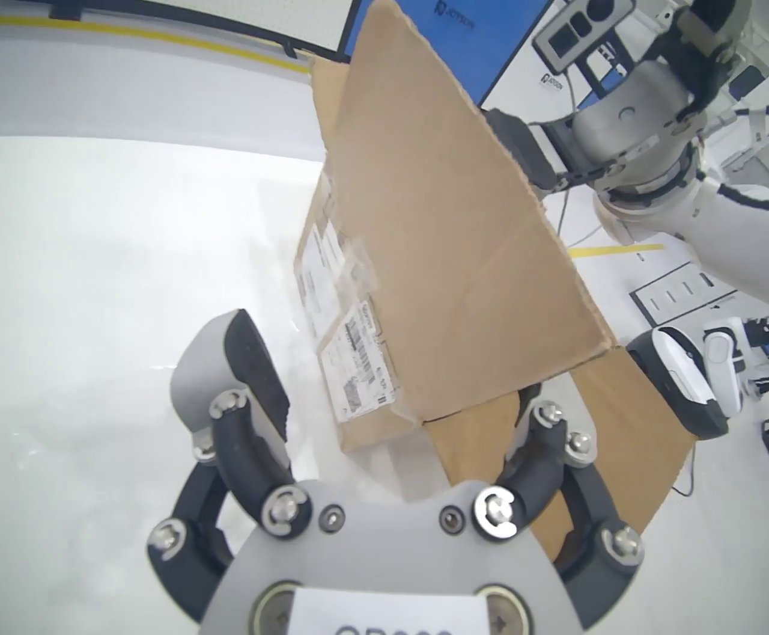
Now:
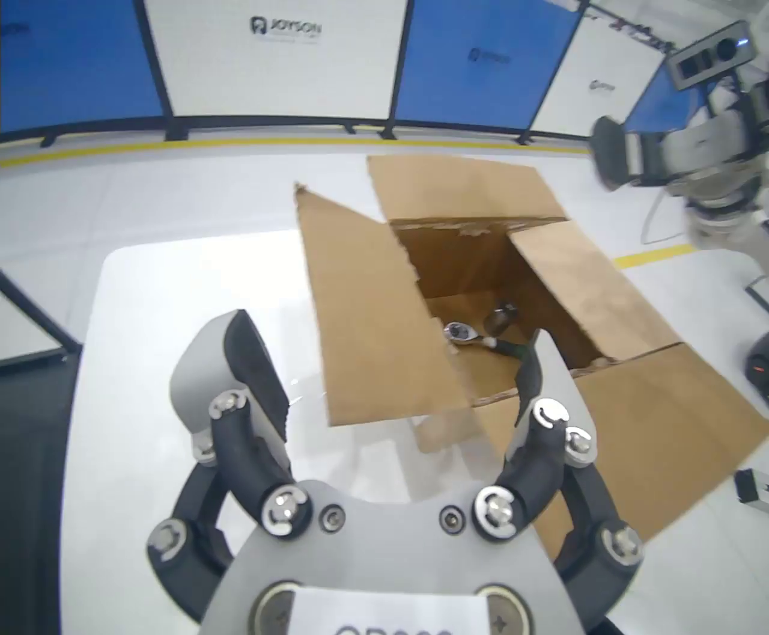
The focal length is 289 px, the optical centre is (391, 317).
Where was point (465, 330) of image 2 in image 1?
hidden
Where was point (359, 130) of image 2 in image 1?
[301, 56]
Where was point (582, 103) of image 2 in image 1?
[531, 93]
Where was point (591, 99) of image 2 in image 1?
[540, 91]
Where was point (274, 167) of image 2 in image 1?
[187, 73]
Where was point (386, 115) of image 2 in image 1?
[334, 46]
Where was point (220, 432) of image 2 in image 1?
on the gripper
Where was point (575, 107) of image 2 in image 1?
[524, 95]
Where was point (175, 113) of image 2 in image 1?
out of view
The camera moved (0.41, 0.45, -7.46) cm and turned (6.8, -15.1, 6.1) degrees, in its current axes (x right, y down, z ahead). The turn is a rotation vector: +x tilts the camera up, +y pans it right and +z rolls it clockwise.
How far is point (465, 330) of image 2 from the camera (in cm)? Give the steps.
Same point in image 1: hidden, so can't triangulate
Depth ≈ 44.0 cm
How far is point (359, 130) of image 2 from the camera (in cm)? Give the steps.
Same point in image 1: (301, 56)
Lens distortion: too large to triangulate
Depth ≈ 220.3 cm
